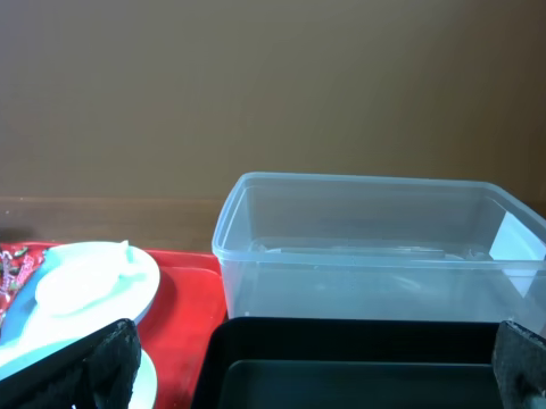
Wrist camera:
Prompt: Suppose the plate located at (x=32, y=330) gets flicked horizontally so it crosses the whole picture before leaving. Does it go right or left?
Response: Right.

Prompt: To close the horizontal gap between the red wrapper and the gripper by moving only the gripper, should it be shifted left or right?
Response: Left.

